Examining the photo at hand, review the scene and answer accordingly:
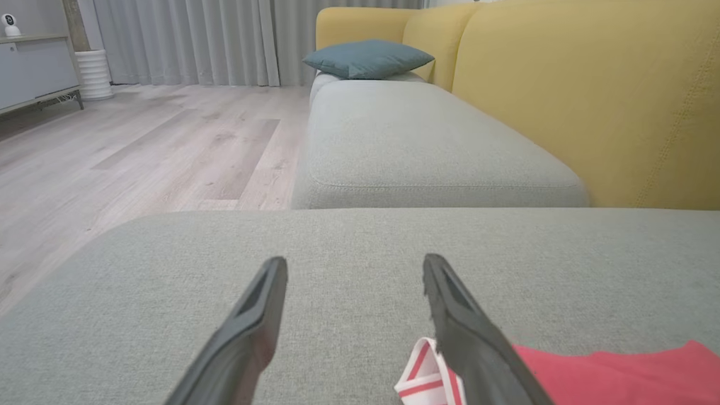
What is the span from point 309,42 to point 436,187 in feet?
10.824

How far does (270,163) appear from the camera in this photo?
1618mm

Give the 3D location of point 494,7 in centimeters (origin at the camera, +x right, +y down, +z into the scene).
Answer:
(48.7, -70.6, 131.6)

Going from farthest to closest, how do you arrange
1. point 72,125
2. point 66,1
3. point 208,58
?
1. point 208,58
2. point 66,1
3. point 72,125

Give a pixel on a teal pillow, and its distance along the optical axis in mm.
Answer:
(368, 58), 1631 mm

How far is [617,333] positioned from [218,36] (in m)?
3.888

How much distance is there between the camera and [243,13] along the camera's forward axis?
3.337 metres

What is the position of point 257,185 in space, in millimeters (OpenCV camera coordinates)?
(-411, -65, 1391)

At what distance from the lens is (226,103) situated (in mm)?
2759

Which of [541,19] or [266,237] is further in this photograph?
[541,19]

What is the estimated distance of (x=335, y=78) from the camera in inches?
66.99

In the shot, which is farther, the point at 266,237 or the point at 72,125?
the point at 72,125

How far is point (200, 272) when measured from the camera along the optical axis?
313 millimetres

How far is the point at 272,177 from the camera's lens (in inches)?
58.19

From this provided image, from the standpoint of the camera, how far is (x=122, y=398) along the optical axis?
0.199m

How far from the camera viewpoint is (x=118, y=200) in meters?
1.247

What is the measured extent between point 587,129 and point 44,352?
89.6 centimetres

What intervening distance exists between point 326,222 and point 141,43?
12.896 ft
